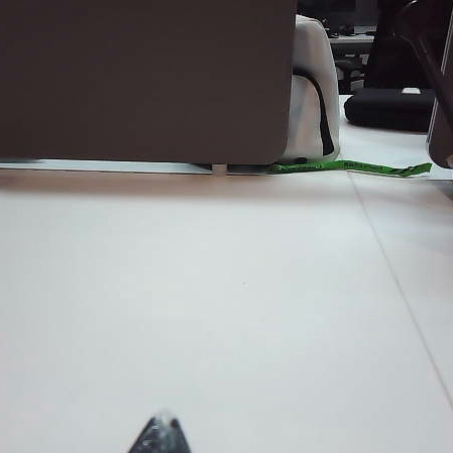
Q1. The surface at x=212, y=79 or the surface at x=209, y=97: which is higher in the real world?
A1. the surface at x=212, y=79

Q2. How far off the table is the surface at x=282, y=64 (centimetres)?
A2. about 16.3 cm

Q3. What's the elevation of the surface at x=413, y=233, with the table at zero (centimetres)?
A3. about 0.0 cm

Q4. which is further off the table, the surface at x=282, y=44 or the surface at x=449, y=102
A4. the surface at x=282, y=44

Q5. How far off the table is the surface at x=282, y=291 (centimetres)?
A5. about 0.0 cm

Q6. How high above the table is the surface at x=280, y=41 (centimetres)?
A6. about 19.1 cm

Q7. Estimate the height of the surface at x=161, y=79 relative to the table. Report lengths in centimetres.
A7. about 14.4 cm

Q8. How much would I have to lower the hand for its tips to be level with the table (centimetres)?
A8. about 16.1 cm

